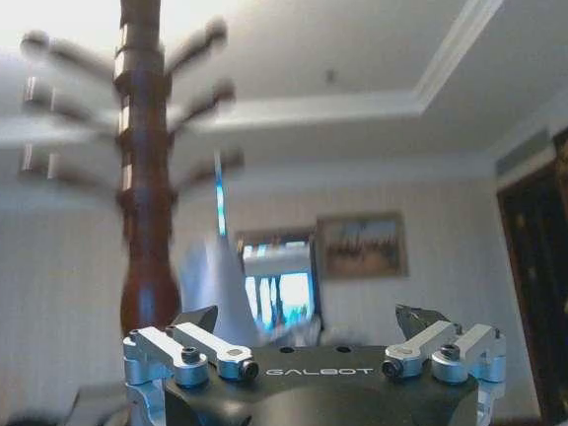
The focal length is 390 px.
How far is the dark wooden coat stand @ (141, 178) from me, looking through this camera? A rough figure will do.
=> 0.5 meters
Quick one: depth of the surface at (436, 17)? A rough figure will do.
=> 2.1 meters
Please identify which of the surface at (404, 280) and the surface at (276, 35) is nearest the camera.
=> the surface at (276, 35)
